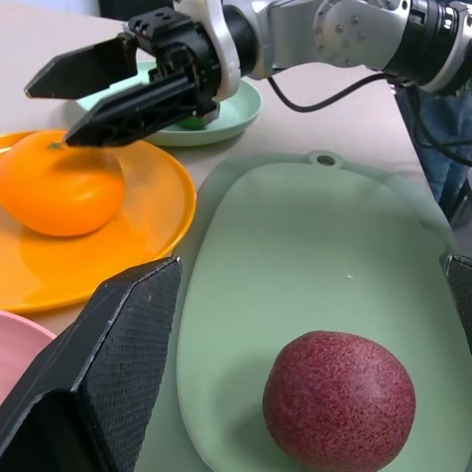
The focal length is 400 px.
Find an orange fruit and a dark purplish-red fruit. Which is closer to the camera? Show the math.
Orange fruit: pixel (62, 189), depth: about 23.4 cm
Dark purplish-red fruit: pixel (340, 400), depth: about 14.9 cm
Depths: 14.9 < 23.4
Answer: dark purplish-red fruit
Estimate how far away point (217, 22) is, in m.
0.24
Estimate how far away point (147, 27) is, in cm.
24.3
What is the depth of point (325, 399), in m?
0.15
